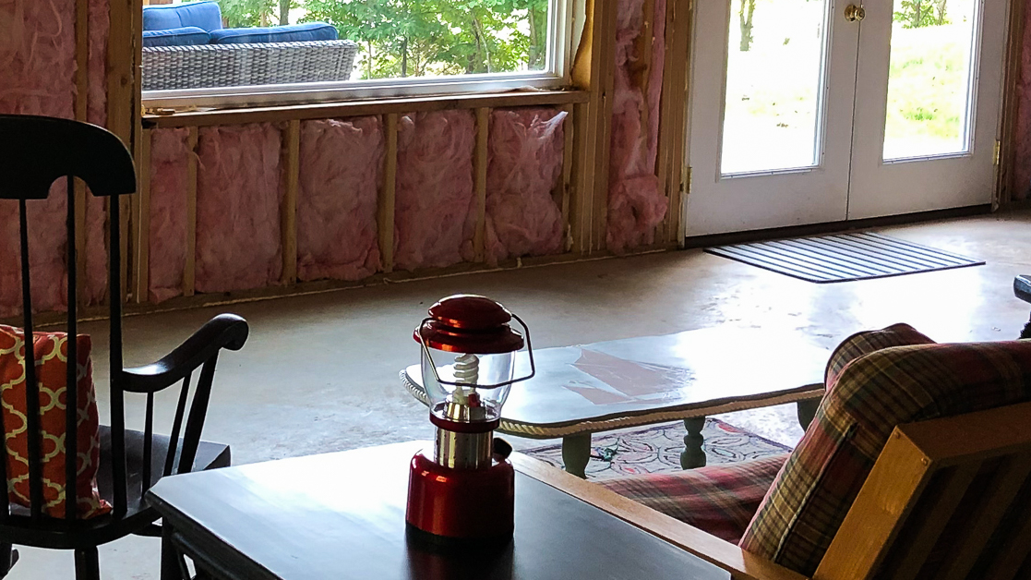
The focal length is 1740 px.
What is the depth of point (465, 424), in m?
2.19
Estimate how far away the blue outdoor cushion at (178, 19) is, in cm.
654.7
